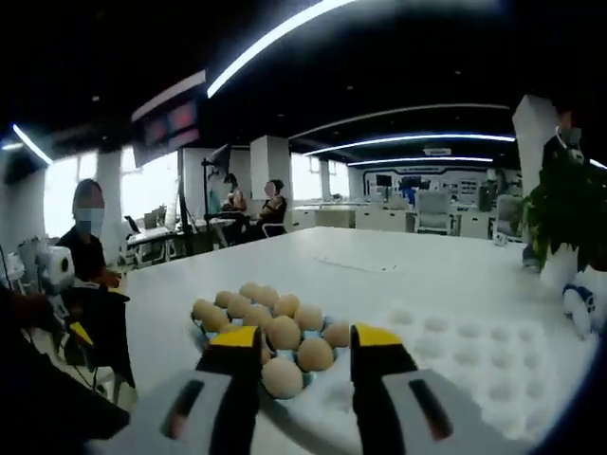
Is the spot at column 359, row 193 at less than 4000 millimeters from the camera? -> No.
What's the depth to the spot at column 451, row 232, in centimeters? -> About 211.4 centimeters.
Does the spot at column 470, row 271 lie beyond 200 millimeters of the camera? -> Yes.
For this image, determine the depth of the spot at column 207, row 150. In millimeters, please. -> About 4280 millimeters.
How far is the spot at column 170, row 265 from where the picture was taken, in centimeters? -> About 64.2 centimeters.
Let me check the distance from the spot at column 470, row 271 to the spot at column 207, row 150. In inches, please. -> About 211.3 inches.
